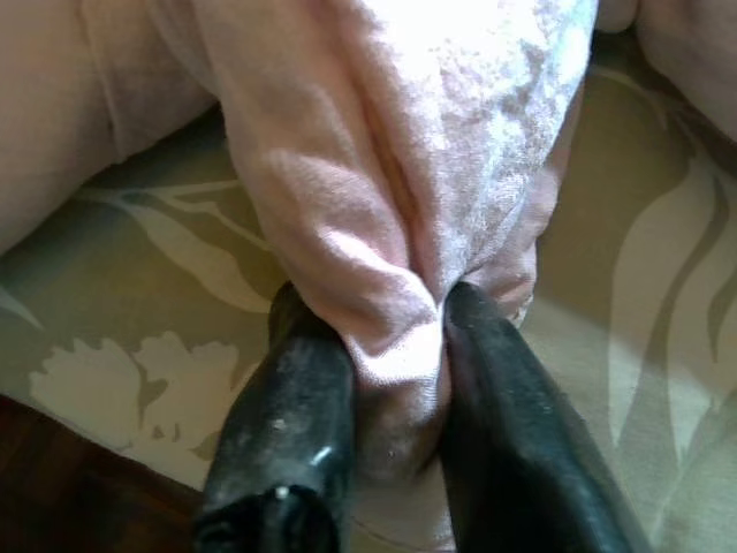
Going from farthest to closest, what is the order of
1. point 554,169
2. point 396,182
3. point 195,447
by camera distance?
point 195,447, point 554,169, point 396,182

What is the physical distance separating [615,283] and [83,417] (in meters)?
0.155

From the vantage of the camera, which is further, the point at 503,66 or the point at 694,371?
the point at 694,371

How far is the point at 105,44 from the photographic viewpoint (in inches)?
3.51

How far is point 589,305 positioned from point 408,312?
0.073 m

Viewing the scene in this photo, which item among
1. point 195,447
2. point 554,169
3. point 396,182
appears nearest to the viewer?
point 396,182

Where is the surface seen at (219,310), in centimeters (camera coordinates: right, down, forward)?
(-3.7, 0.9, 11.6)

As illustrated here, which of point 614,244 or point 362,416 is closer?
point 362,416

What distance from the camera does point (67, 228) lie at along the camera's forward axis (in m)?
0.116

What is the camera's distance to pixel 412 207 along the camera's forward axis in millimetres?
62

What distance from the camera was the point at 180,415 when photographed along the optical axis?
12.9 cm

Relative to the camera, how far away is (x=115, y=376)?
130 millimetres

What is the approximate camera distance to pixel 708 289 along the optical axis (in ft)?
0.391

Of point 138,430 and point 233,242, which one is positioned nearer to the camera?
point 233,242

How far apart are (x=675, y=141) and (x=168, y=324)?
0.460 feet

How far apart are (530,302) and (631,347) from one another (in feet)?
0.095

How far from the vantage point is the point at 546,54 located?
69 millimetres

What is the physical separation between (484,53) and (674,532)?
0.418ft

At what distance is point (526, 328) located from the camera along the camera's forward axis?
0.115m

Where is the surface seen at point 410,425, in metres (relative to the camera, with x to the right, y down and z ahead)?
(0.007, 0.022, 0.068)

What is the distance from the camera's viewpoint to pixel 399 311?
0.209ft

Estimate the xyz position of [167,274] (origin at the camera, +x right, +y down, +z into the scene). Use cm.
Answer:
(-5.0, 0.0, 11.7)

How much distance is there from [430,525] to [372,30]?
84mm
